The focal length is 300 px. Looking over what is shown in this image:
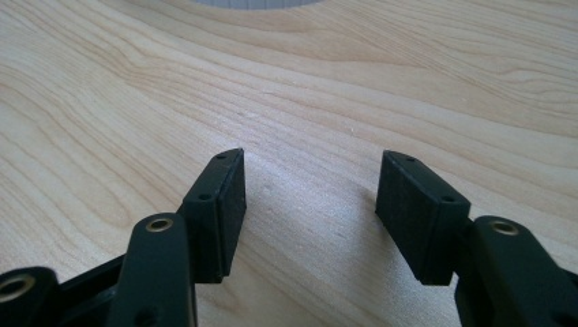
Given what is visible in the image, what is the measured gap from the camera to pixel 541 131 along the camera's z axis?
4.97 inches

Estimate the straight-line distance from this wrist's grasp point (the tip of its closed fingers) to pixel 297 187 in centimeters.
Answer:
0.6

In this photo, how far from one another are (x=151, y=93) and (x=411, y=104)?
0.387ft

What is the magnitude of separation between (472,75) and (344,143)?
0.253 ft

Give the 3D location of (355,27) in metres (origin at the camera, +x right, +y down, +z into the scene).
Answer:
(0.036, -0.073, 0.159)

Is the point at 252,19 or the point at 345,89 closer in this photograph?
the point at 345,89

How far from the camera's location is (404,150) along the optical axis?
0.398 ft

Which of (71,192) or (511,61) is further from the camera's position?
(511,61)

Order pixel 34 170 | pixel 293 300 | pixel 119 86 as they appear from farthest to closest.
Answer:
1. pixel 119 86
2. pixel 34 170
3. pixel 293 300

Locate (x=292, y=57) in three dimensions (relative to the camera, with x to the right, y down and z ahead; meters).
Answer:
(0.002, -0.052, 0.147)

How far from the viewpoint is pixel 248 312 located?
0.302 feet

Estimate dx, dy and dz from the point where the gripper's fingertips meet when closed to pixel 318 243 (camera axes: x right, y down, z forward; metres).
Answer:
(0.001, 0.021, -0.010)

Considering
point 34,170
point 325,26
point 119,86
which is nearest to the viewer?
point 34,170

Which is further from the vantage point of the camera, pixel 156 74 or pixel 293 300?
pixel 156 74

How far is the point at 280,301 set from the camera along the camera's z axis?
93 mm

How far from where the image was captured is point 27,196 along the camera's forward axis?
0.362 feet

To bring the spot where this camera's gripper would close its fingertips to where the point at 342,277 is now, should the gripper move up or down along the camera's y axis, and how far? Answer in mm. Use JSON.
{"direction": "down", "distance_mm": 31}

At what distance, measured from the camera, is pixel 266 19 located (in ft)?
0.531

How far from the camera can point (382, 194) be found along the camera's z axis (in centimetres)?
9.9

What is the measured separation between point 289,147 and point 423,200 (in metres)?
0.061

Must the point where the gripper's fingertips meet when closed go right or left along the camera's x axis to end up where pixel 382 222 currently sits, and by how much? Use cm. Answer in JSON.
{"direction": "right", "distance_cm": 2.5}

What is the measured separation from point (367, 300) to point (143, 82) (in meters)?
0.132

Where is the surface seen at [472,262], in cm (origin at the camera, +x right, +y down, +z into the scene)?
(4.0, 2.1, 6.4)

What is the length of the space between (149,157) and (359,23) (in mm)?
127

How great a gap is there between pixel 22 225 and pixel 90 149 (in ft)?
0.114

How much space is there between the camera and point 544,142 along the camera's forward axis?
12.4 cm

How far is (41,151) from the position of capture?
0.120 meters
